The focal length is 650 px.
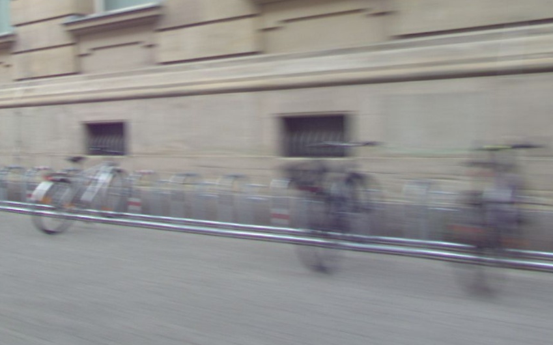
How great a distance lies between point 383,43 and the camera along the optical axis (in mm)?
7317

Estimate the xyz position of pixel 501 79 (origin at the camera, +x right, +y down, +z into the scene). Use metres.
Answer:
(2.04, -0.86, 6.59)

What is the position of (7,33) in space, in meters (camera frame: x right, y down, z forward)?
(-4.97, -2.51, 11.29)

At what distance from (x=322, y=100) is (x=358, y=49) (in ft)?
2.18

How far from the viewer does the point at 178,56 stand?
8791 mm

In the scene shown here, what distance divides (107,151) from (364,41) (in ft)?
11.3

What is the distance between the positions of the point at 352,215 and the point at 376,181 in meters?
0.74

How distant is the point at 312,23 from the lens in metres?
7.81

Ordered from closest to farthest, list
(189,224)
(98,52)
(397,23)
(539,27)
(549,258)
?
(549,258) → (539,27) → (397,23) → (189,224) → (98,52)

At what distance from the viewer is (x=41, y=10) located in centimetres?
1012

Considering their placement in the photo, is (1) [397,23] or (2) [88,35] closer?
(1) [397,23]

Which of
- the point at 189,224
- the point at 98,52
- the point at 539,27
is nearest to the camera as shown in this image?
the point at 539,27

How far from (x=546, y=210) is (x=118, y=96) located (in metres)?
5.68

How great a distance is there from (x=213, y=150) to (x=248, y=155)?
1.76 feet

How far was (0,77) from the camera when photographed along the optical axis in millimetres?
10859

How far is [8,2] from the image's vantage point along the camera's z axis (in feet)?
37.4

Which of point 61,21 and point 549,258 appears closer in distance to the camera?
point 549,258

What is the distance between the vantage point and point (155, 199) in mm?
8727

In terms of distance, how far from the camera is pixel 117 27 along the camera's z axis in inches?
363

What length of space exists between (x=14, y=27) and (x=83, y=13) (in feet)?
5.15

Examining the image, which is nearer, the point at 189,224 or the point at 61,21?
the point at 189,224

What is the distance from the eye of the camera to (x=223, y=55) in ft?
27.6

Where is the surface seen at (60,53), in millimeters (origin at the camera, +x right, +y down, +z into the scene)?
(-3437, -1855, 9916)
